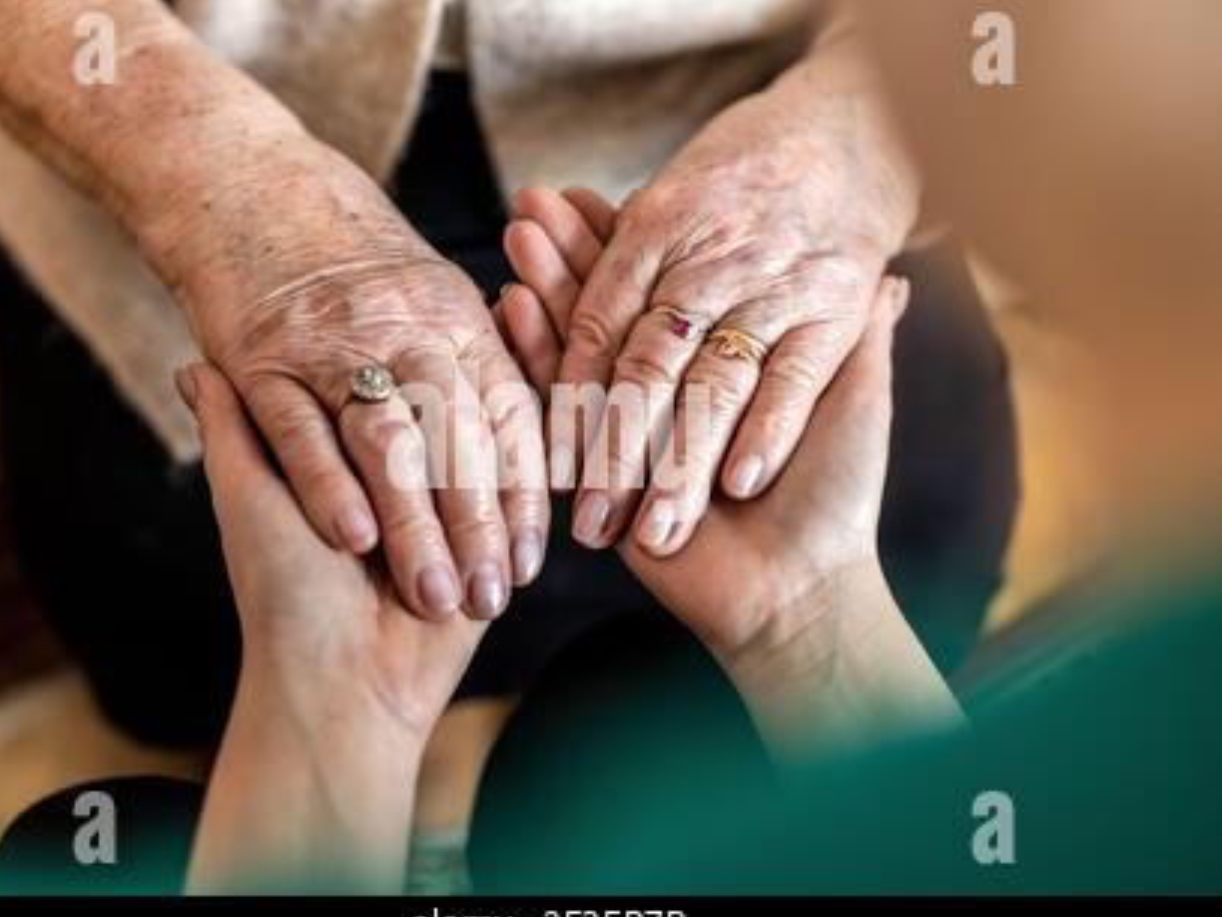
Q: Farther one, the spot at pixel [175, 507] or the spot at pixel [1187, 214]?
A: spot at pixel [175, 507]
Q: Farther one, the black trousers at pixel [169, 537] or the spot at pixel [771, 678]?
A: black trousers at pixel [169, 537]
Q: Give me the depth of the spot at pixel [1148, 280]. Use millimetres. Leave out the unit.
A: 697
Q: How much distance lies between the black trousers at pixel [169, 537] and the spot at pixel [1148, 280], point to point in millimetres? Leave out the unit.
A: 337
